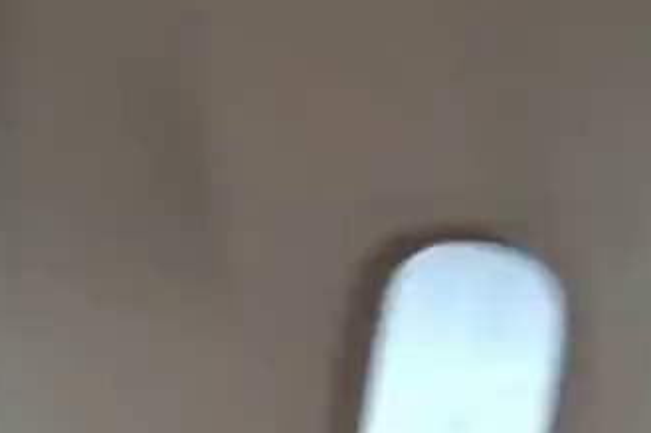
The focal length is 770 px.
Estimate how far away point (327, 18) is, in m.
0.264
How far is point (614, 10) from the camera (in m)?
0.256
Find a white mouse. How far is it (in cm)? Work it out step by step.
Position in the image: (462, 392)
Edge pixels: (367, 383), (554, 416)
Apparent size = √((554 - 367)² + (416 - 383)²) = 190 px
Real size ≈ 6.5 cm
Depth = focal length · real size / apparent size = 770 · 6.5 / 190 = 26.3 cm
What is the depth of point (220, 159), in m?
0.272
